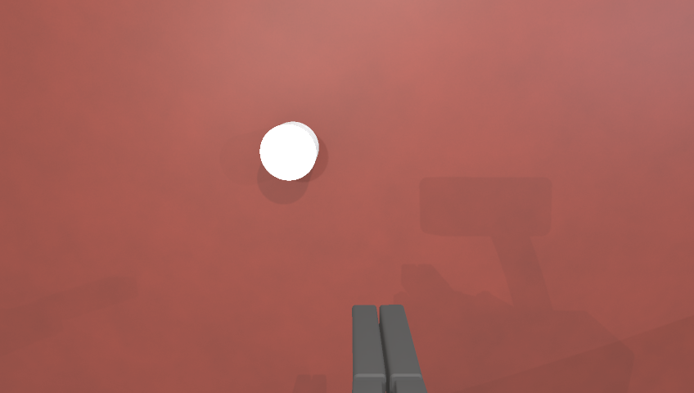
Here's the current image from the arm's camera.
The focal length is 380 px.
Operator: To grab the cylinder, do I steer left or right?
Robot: The answer is left.
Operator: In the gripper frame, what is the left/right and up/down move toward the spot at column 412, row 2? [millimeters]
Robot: Translate 29 mm right and 129 mm up.
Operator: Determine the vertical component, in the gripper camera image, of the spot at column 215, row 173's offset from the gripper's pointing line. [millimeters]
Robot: Jog 25 mm up.
